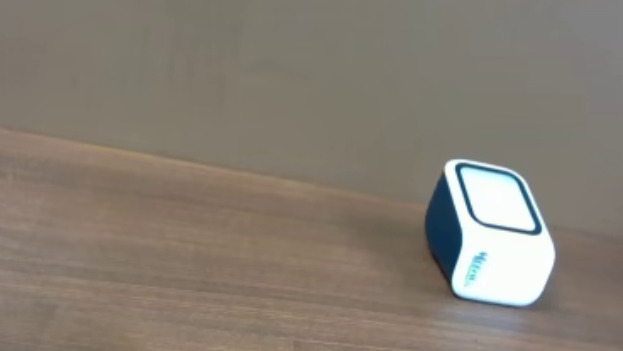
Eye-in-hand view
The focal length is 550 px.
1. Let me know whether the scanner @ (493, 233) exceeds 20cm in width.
no
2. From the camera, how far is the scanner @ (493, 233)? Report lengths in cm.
47.1cm
